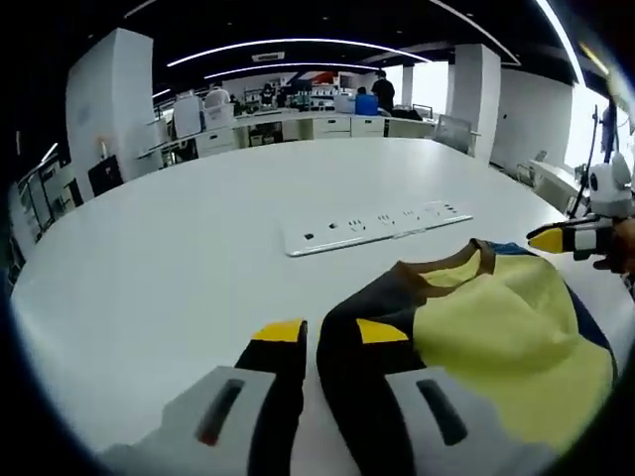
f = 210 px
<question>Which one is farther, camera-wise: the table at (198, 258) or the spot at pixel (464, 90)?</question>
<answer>the spot at pixel (464, 90)</answer>
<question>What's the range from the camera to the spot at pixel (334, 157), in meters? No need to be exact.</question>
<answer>around 0.53 m</answer>
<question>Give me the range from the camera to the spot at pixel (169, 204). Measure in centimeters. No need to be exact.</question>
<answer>around 35 cm</answer>
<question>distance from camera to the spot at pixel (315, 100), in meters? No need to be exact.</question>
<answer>around 4.49 m</answer>
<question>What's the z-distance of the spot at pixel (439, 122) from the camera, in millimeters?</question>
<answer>around 2216 mm</answer>
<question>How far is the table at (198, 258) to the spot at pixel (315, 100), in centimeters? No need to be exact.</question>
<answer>around 544 cm</answer>
